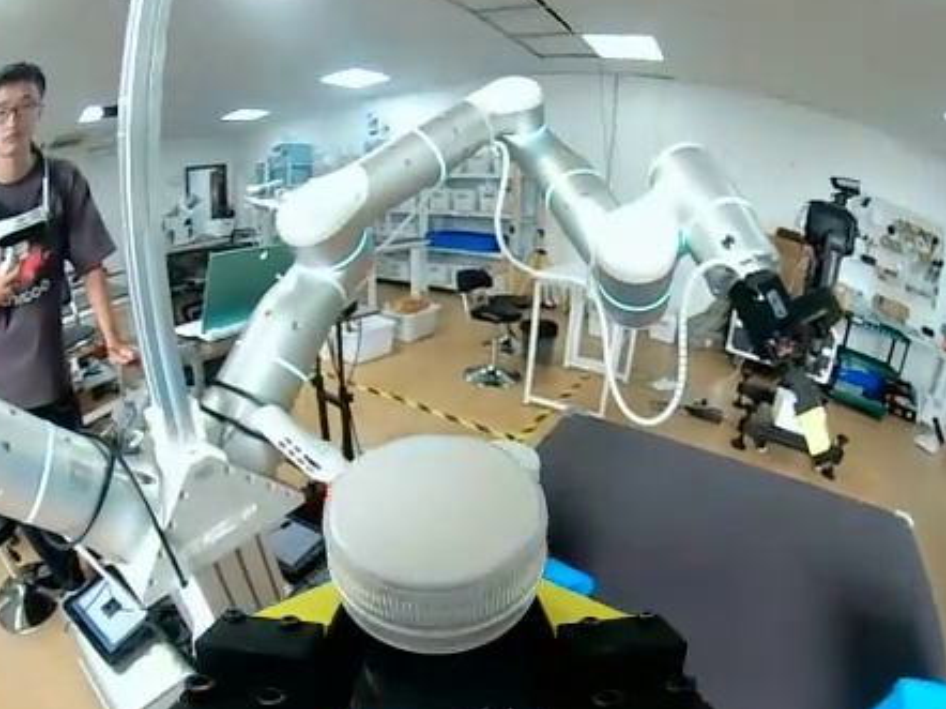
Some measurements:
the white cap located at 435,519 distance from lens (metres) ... 0.078
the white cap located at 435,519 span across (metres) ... 0.038
